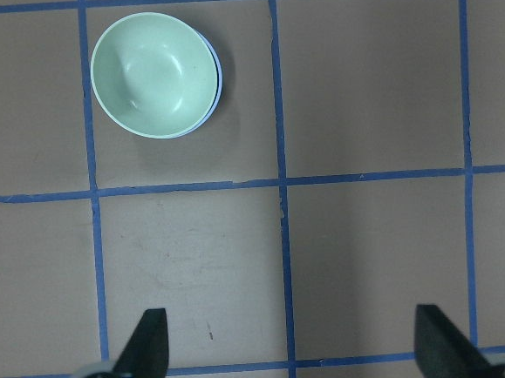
Robot, how far forward along the approach axis is the small glossy mint-green bowl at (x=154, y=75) from your fingertips (cm)? Digits only.
=> 35.5
Determine the left-right offset of the small glossy mint-green bowl from the fingertips. Report lengths in cm. Digits only. Use signs: + is right.
=> -14.1
